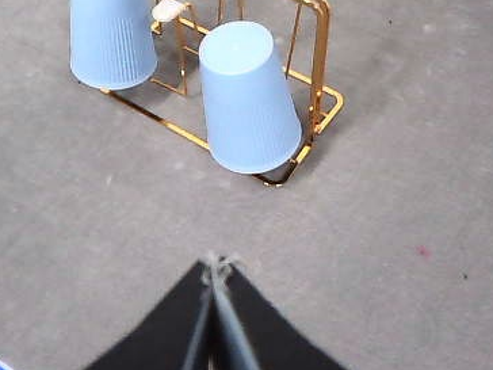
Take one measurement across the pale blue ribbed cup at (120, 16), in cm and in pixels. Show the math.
Actual span ≈ 6.4 cm
Edges: (71, 16), (149, 16)
Apparent span = 149 - 71 = 78 px
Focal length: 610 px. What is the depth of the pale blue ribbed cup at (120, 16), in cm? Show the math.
Distance = focal length · actual span / apparent span = 610 · 6.4 / 78 = 50.1 cm
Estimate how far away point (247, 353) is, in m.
0.09
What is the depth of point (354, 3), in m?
0.67
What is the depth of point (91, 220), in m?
0.53
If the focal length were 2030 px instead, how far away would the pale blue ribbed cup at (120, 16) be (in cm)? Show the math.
Distance = focal length · actual span / apparent span = 2030 · 6.4 / 78 = 166.6 cm
